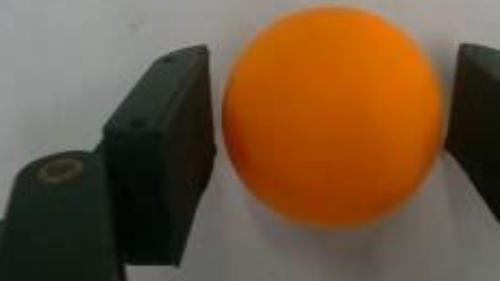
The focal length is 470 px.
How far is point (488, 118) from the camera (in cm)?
8.3
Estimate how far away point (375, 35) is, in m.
0.081
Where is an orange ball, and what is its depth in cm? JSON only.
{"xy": [333, 116], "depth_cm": 7.7}
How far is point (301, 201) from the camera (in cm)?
7.9
